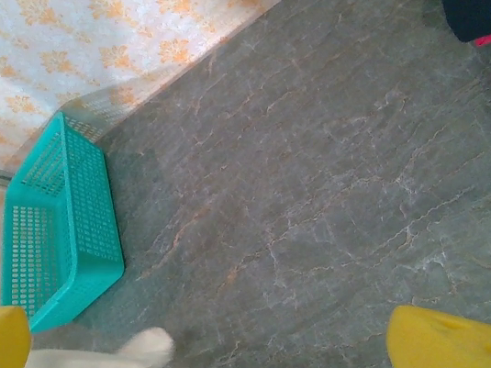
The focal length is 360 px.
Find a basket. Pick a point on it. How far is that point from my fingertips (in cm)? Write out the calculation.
Where the fingertips would meet: at (208, 322), depth ≈ 9.3 cm
Basket: at (62, 259), depth ≈ 72.1 cm
Forward = object depth - fingertip depth = 72.1 - 9.3 = 62.8 cm
Right of the fingertips ≈ -29.0 cm
Down from the fingertips ≈ 10.9 cm
Distance = sqrt(forward^2 + right^2 + down^2) = sqrt(62.8^2 + (-29.0)^2 + 10.9^2) = 70.0 cm
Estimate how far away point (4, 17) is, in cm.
48.9
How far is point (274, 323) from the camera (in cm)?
36.4
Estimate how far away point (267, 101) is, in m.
0.449
